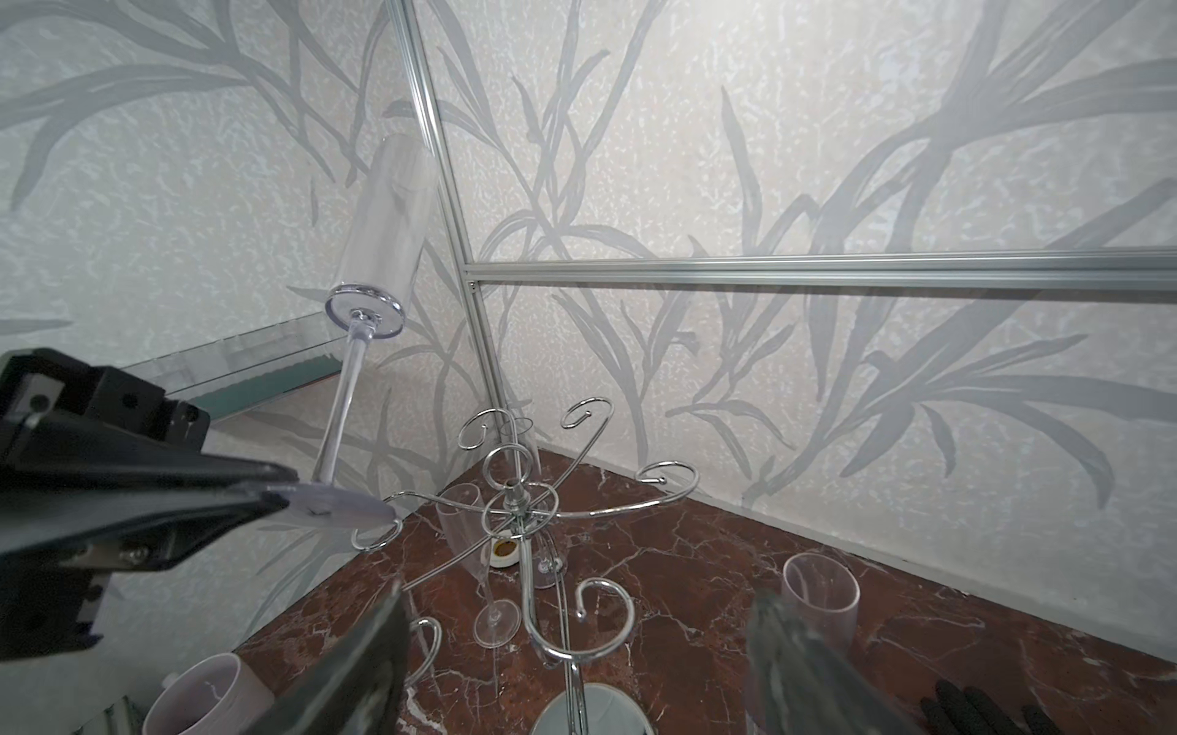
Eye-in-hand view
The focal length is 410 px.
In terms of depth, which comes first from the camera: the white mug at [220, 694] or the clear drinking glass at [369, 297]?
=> the clear drinking glass
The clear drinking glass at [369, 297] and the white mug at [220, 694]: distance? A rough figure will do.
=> 591 mm
